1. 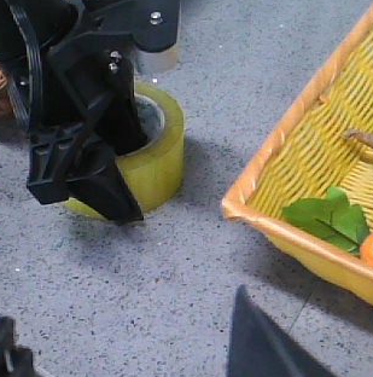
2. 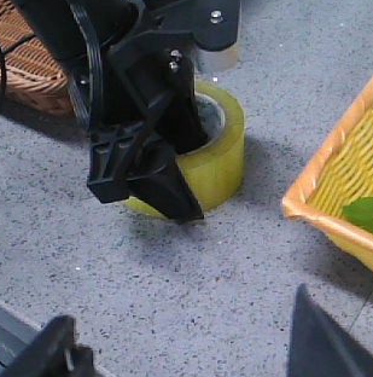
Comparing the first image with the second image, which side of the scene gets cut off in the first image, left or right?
left
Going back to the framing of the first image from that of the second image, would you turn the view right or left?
right
